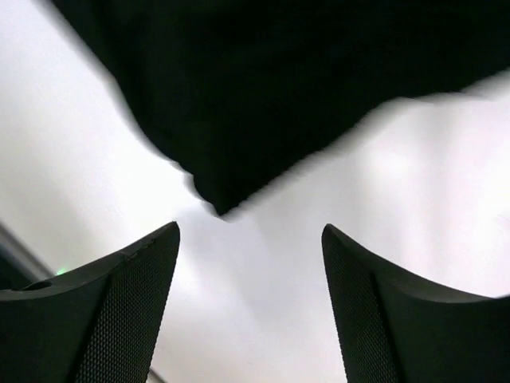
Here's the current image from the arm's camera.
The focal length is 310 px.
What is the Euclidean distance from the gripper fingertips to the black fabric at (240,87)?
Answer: Around 7.7 cm.
